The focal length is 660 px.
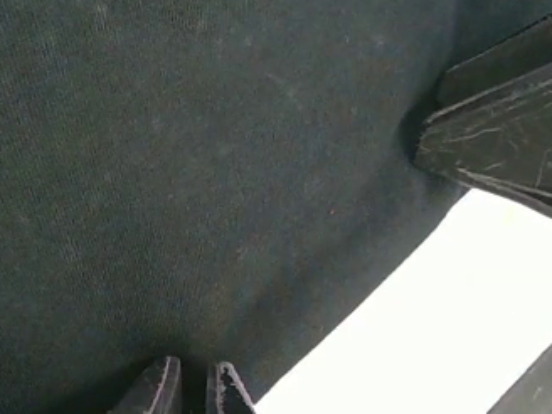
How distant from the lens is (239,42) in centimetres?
13.8

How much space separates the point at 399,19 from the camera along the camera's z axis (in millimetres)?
173

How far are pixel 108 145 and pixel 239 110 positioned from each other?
0.03m

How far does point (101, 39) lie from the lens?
0.12 meters

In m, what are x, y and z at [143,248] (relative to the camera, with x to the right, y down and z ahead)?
(-0.026, 0.008, 0.129)

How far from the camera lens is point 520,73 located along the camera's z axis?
18.6cm

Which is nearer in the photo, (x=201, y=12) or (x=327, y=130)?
(x=201, y=12)

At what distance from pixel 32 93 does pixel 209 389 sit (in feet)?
0.22

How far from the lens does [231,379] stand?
0.416 feet

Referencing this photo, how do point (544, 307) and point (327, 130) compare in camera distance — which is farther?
point (544, 307)

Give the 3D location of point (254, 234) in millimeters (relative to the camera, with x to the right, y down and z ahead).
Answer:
(-5, 6, 151)

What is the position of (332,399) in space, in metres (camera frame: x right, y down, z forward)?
(0.018, 0.061, 0.204)

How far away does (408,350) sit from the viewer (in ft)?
0.76

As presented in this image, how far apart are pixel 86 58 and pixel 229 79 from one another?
1.29 inches

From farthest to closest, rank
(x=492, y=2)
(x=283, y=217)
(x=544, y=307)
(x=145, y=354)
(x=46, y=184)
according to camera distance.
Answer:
1. (x=544, y=307)
2. (x=492, y=2)
3. (x=283, y=217)
4. (x=145, y=354)
5. (x=46, y=184)

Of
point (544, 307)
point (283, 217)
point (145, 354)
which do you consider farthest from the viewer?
point (544, 307)

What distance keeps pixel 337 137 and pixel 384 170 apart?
0.081 ft

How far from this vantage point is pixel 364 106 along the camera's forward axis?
17.0cm

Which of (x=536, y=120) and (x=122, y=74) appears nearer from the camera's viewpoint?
(x=122, y=74)

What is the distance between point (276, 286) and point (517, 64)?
90mm

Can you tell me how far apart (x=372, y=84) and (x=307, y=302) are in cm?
5.8

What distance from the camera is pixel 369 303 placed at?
0.21 meters

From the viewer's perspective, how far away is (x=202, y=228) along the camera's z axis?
0.457 ft
